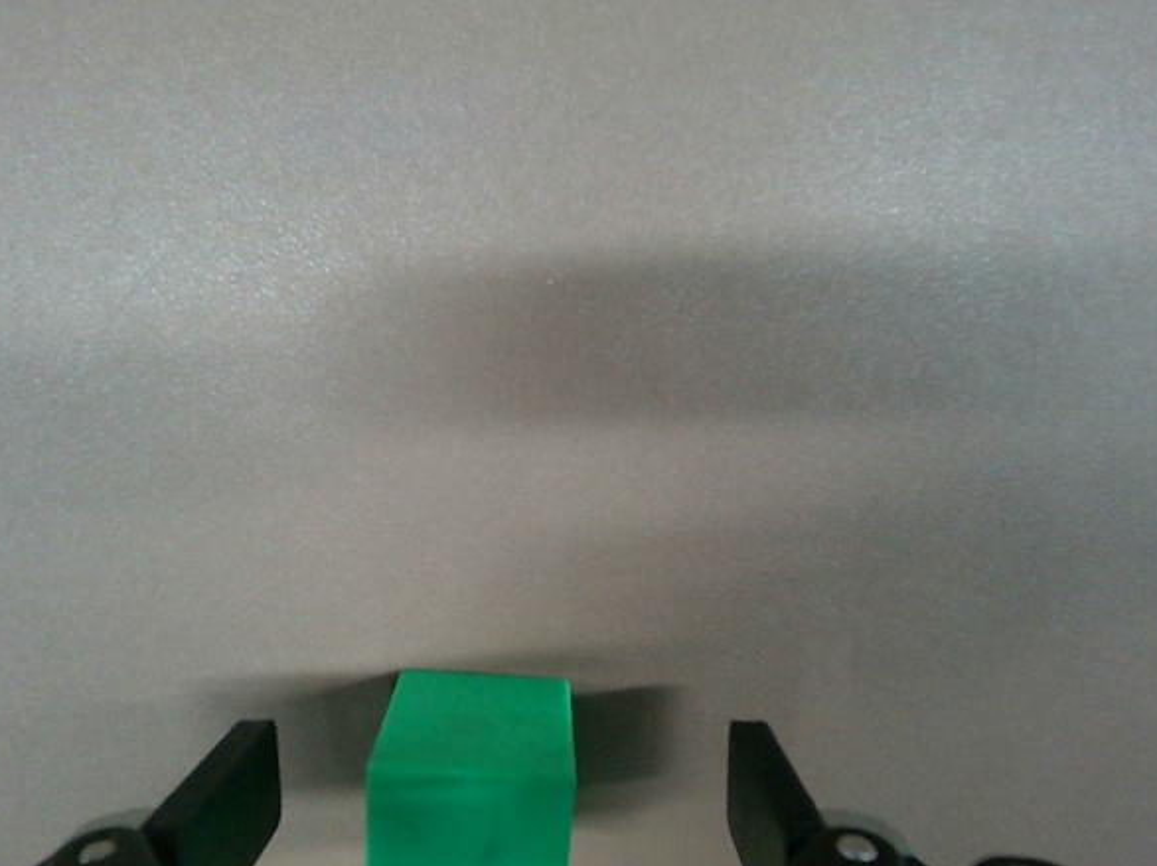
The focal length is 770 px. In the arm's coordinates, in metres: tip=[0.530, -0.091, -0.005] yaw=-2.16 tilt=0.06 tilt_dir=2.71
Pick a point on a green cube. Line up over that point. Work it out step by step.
Green cube: pixel (470, 774)
Going straight down, the gripper lands at: (504, 770)
Error right in the image ≈ -0.003 m
Error up in the image ≈ 0.020 m
Image right, in the arm's axes = (cos(yaw), sin(yaw)) = (cos(-2.16), sin(-2.16)) = (-0.556, -0.831)
Image up, in the arm's axes = (-sin(yaw), cos(yaw)) = (0.831, -0.556)
Move = error right * image right + error up * image up = -0.003 * (-0.556, -0.831) + 0.020 * (0.831, -0.556) = (0.018, -0.009) m
Goal = tip + move = (0.530, -0.091) + (0.018, -0.009) = (0.548, -0.100) m
Length of the move = sqrt(0.018^2 + (-0.009)^2) = 0.02012 m
Lined up to begin with (within 0.02 m)? 0.02012 >= 0.02, so no
